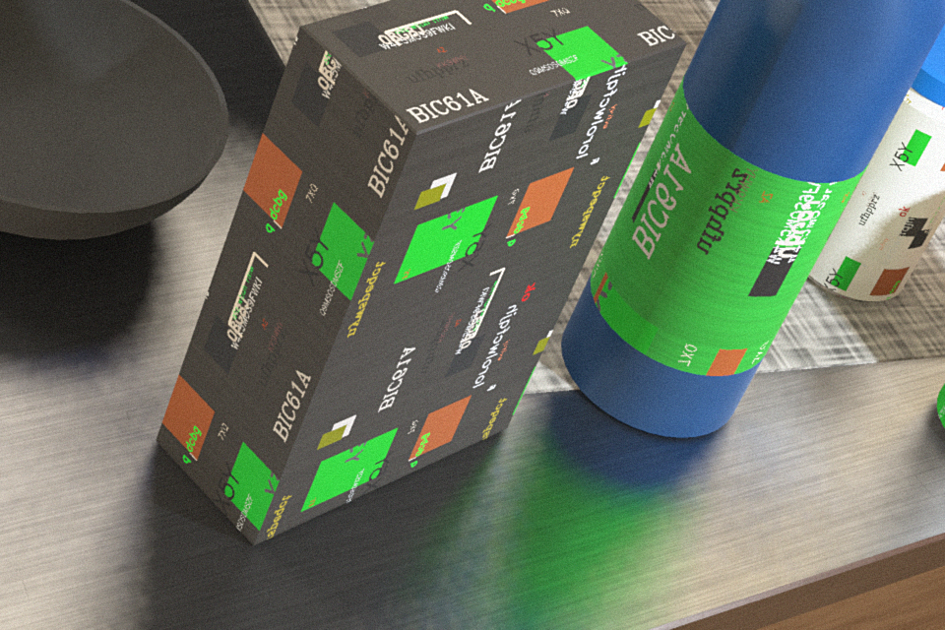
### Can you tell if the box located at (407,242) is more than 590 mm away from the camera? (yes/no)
yes

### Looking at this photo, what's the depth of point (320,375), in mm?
~996 mm

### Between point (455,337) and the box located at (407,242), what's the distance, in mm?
~94 mm

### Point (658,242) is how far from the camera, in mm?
~1134 mm

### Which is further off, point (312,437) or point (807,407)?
point (807,407)

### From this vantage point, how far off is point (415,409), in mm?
~1077 mm

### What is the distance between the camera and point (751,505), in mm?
~1175 mm

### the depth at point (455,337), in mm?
~1057 mm

